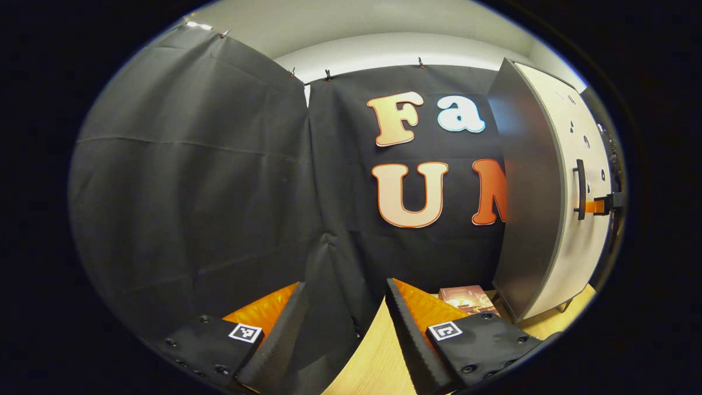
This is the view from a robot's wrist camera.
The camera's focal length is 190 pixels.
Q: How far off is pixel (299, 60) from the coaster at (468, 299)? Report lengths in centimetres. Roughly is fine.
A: roughly 177 centimetres
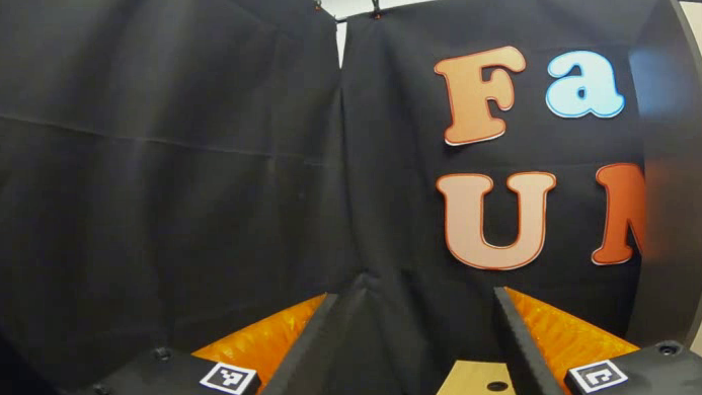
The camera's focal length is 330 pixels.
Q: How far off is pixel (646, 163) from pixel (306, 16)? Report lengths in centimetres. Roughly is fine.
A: roughly 107 centimetres
